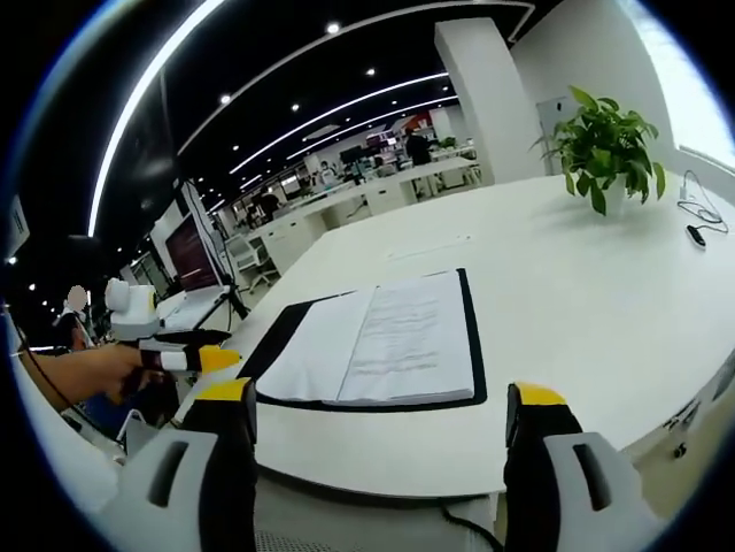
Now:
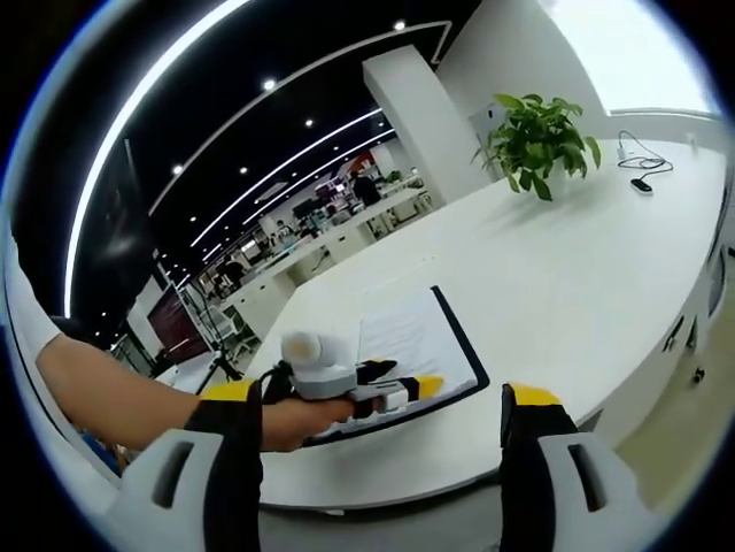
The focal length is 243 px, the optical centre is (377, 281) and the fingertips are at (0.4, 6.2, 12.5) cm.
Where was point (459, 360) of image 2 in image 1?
[462, 361]
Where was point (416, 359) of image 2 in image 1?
[419, 346]
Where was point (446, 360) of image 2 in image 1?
[448, 357]
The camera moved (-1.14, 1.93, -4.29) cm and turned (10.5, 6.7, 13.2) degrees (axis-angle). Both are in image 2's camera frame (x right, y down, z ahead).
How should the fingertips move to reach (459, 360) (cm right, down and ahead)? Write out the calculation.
In image 1: (462, 361)
Lens distortion: small
With the camera's turn undone = (462, 361) rotated by (-10.5, -6.7, -13.2) degrees = (458, 390)
Shift in y = 390 − 360 = 30 px
Pixels from centre = 390 − 281 = 109 px
Depth = (focal length × move down − pixels from centre × move ahead) ÷ shift = (243 × 1.93 − 109 × (-4.29)) ÷ 30 = (468.99 − (-467.61)) ÷ 30 = 936.6 ÷ 30 = 31.2 cm
Right of the camera ≈ 11.5 cm
Down from the camera ≈ 11.0 cm
From the fingertips = (right, down, depth) − fingertips = (11.5, 11.0, 31.2) − (0.4, 6.2, 12.5) = (11.1, 4.8, 18.7) cm
Between the fingers? no
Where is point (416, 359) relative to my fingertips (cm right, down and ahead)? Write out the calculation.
In image 1: (419, 346)
Lens distortion: too large to triangulate
Estimated depth ≈ 37.1 cm
Right of the camera ≈ 6.3 cm
Down from the camera ≈ 12.4 cm
From the fingertips = (right, down, depth) − fingertips = (6.3, 12.4, 37.1) − (0.4, 6.2, 12.5) = (5.9, 6.2, 24.6) cm
Between the fingers? no
